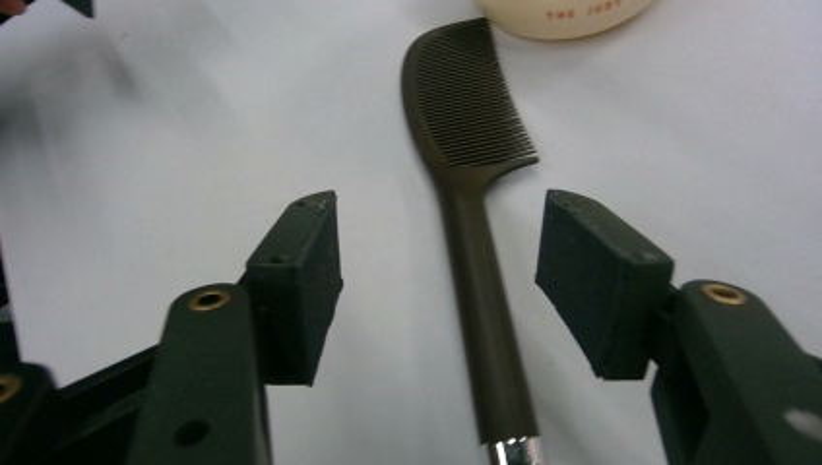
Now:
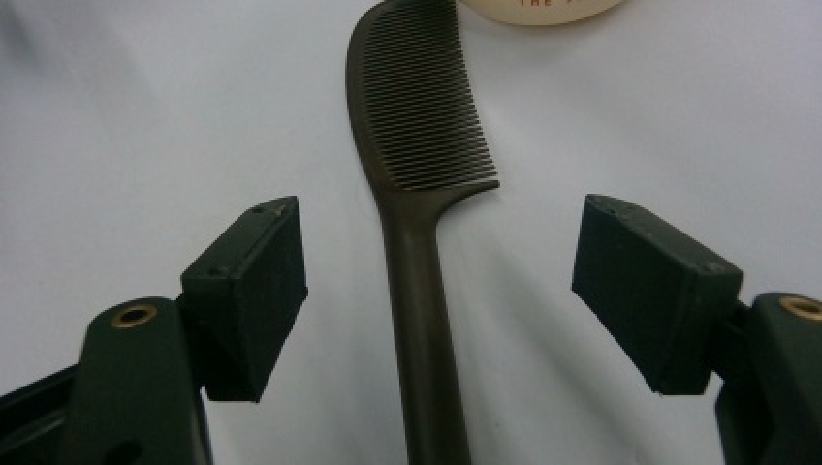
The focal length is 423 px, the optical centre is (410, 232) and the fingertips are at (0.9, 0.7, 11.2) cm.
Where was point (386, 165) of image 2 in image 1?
[439, 150]
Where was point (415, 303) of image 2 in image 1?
[470, 257]
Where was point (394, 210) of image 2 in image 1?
[448, 182]
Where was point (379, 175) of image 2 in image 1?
[433, 157]
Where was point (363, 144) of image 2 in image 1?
[419, 134]
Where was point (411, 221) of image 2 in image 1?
[463, 191]
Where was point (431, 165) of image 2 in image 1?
[478, 148]
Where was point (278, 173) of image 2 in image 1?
[341, 167]
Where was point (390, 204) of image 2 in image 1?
[444, 178]
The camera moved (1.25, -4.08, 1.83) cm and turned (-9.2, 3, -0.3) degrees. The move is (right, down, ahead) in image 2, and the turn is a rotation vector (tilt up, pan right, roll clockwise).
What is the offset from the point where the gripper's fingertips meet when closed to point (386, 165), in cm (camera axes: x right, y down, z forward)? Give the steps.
Match in image 1: (439, 150)
Lens distortion: small
Corrected for the turn = (439, 150) rotated by (9.2, -3, 0.3) degrees = (418, 77)
Shift in y = 77 - 165 = -88 px
Pixels from centre = 77 - 232 = -155 px
Depth = (focal length * move down - pixels from centre * move ahead) / shift = (423 * (-4.08) - (-155) * 1.83) / (-88) = (-1725.84 - (-283.65)) / (-88) = -1442.19 / (-88) = 16.4 cm
Right of the camera = (x - centre x) * depth / focal length = (386 - 410) * 16.4 / 423 = -0.9 cm
Down from the camera = (y - centre y) * depth / focal length = (165 - 232) * 16.4 / 423 = -2.6 cm
From the fingertips = (right, down, depth) - fingertips = (-0.9, -2.6, 16.4) - (0.9, 0.7, 11.2) = (-1.8, -3.3, 5.2) cm
Between the fingers? no
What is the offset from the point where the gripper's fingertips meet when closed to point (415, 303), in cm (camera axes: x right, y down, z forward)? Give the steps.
Match in image 1: (470, 257)
Lens distortion: small
Corrected for the turn = (470, 257) rotated by (9.2, -3, 0.3) degrees = (448, 189)
Shift in y = 189 - 303 = -114 px
Pixels from centre = 189 - 232 = -43 px
Depth = (focal length * move down - pixels from centre * move ahead) / shift = (423 * (-4.08) - (-43) * 1.83) / (-114) = (-1725.84 - (-78.69)) / (-114) = -1647.15 / (-114) = 14.4 cm
Right of the camera = (x - centre x) * depth / focal length = (415 - 410) * 14.4 / 423 = 0.2 cm
Down from the camera = (y - centre y) * depth / focal length = (303 - 232) * 14.4 / 423 = 2.4 cm
From the fingertips = (right, down, depth) - fingertips = (0.2, 2.4, 14.4) - (0.9, 0.7, 11.2) = (-0.7, 1.7, 3.2) cm
Between the fingers? no
